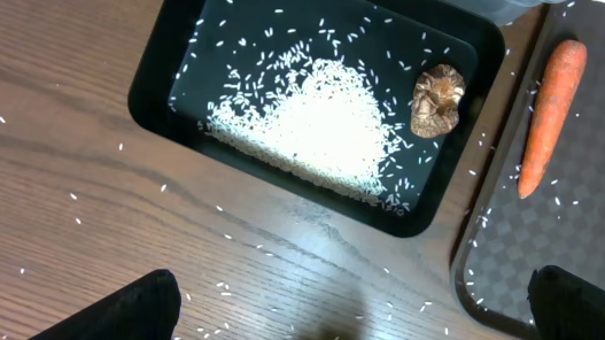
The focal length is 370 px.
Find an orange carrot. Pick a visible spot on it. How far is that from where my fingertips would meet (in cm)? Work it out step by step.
Where the fingertips would meet: at (351, 287), depth ≈ 9.5 cm
Orange carrot: at (567, 61), depth ≈ 30.0 cm
Ahead = object depth − fingertip depth = 30.0 − 9.5 = 20.5 cm
Right of the fingertips ≈ 17.3 cm
Down from the fingertips ≈ -11.0 cm
Straight-line distance = √(ahead² + right² + down²) = √(20.5² + 17.3² + (-11.0)²) = 29.0 cm
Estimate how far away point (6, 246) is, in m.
0.36
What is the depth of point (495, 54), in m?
0.31
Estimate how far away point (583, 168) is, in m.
0.33
